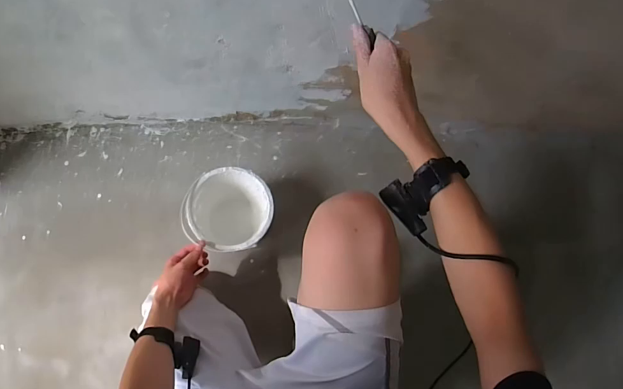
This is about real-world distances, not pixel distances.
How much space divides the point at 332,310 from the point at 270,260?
1.868 ft

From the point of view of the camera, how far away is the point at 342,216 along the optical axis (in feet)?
1.34

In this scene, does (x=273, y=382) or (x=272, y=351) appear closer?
(x=273, y=382)

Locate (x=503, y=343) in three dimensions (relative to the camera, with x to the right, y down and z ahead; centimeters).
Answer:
(21.6, 15.3, 36.4)

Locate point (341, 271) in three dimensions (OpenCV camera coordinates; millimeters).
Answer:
(33, 79, 403)

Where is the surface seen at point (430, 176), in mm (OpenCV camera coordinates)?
(140, -20, 440)

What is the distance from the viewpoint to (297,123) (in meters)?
1.07

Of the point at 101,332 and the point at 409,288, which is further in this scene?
the point at 409,288

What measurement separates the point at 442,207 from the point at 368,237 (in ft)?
0.34

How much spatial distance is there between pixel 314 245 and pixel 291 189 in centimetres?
61.3

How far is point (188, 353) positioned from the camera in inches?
23.31

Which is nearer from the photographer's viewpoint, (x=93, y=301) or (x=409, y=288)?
(x=93, y=301)

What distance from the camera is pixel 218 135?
1.00 metres

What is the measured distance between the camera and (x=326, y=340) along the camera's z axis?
0.42 m

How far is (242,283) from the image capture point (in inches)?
35.29

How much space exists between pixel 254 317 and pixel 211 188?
298mm

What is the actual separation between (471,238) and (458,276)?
0.05 metres

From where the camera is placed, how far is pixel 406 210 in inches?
18.24

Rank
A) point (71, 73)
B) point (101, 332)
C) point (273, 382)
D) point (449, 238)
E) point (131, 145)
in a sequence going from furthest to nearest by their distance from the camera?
1. point (131, 145)
2. point (101, 332)
3. point (71, 73)
4. point (273, 382)
5. point (449, 238)

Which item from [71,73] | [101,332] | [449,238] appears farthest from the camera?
[101,332]

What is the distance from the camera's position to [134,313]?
2.721 feet

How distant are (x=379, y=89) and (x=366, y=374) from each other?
13.20 inches

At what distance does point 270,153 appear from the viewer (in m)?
1.03
